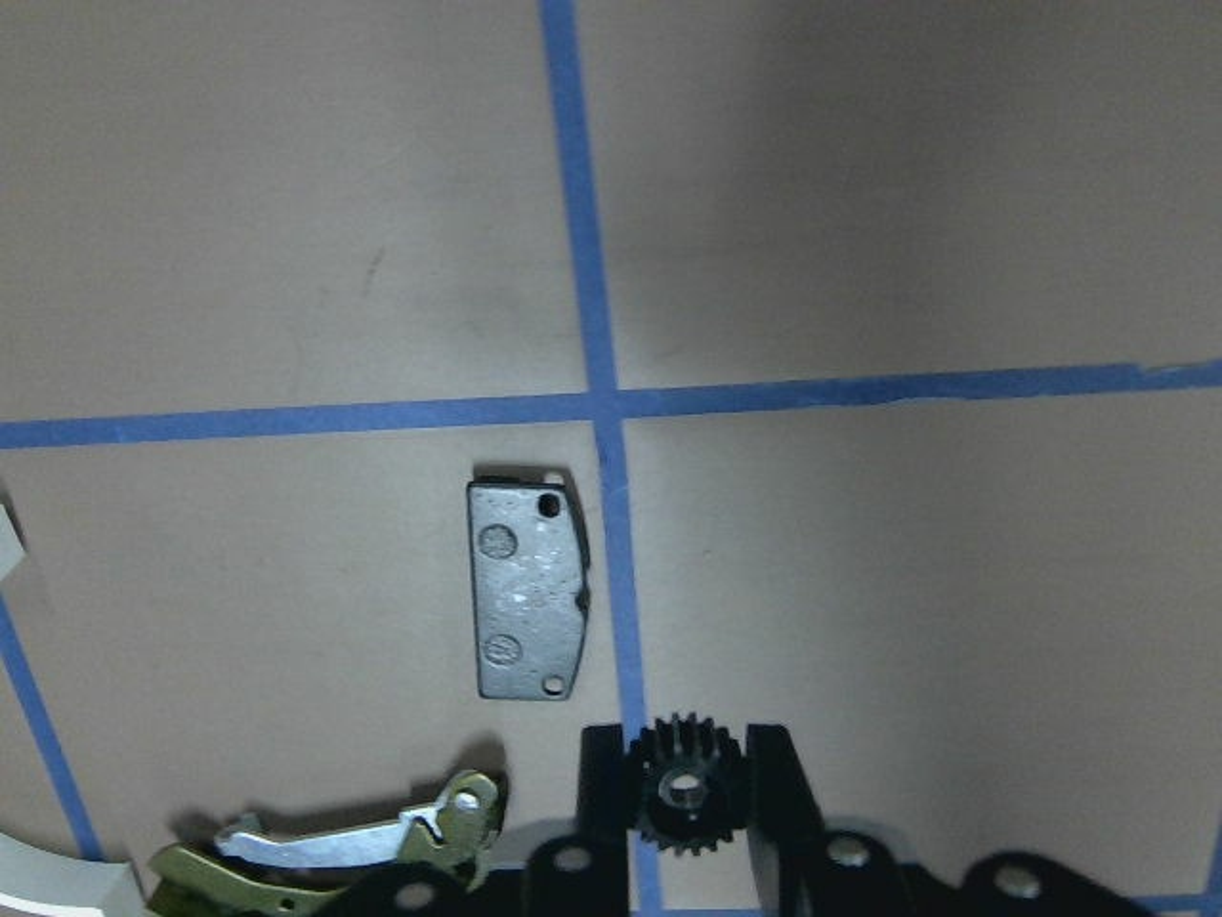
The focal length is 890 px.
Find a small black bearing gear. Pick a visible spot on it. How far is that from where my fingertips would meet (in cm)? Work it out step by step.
Where the fingertips would meet: pixel (684, 779), depth ≈ 16.0 cm
Small black bearing gear: pixel (684, 763), depth ≈ 16.3 cm
Forward = object depth - fingertip depth = 16.3 - 16.0 = 0.3 cm
Right of the fingertips ≈ 0.0 cm
Down from the fingertips ≈ -0.2 cm
Distance = sqrt(forward^2 + right^2 + down^2) = sqrt(0.3^2 + 0.0^2 + (-0.2)^2) = 0.4 cm
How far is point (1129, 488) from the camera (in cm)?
30.8
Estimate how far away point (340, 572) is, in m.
0.330
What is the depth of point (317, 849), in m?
0.363
